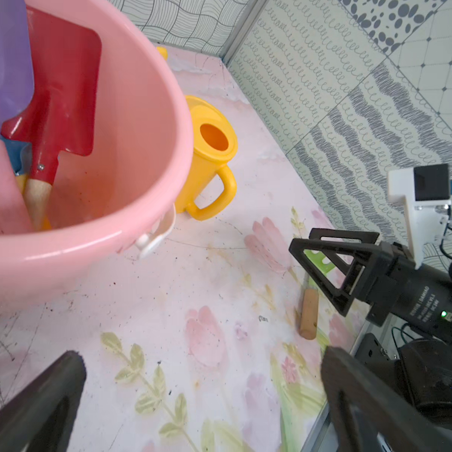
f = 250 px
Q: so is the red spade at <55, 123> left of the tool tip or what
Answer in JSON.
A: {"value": true}
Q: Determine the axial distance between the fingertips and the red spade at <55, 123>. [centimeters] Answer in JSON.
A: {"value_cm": 15.6}
